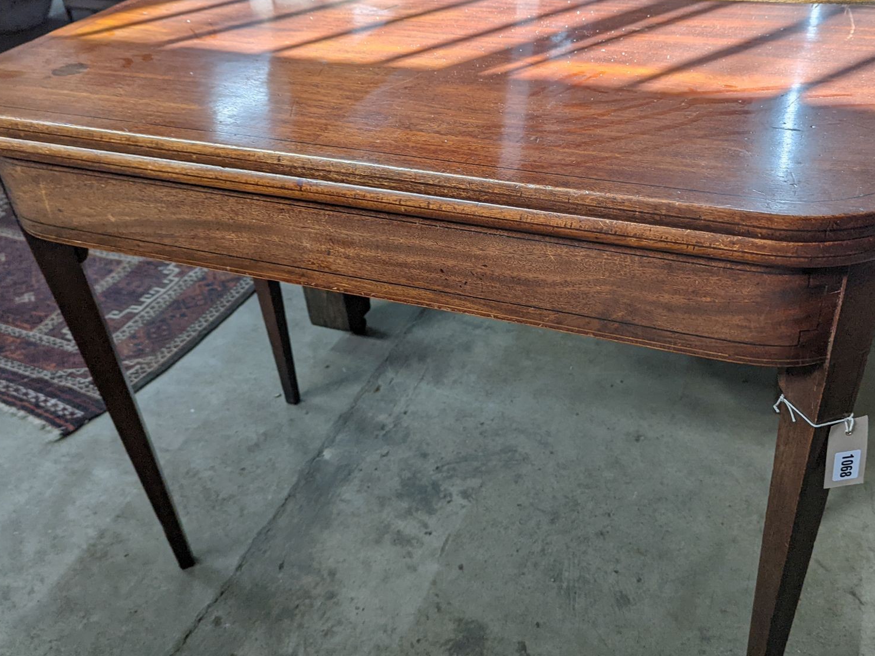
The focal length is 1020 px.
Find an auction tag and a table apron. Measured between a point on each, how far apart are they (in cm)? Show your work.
Auction tag: at (846, 455), depth ~ 97.1 cm
Table apron: at (441, 266), depth ~ 94.1 cm
Difference across the image ~ 42.4 cm
Depth difference = 97.1 - 94.1 = 3.0 cm
Total distance = sqrt(difference across the image**2 + depth difference**2) = sqrt(42.4**2 + 3.0**2) = 42.5 cm
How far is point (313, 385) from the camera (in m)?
1.86
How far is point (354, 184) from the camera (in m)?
0.91
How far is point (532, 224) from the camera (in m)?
0.86
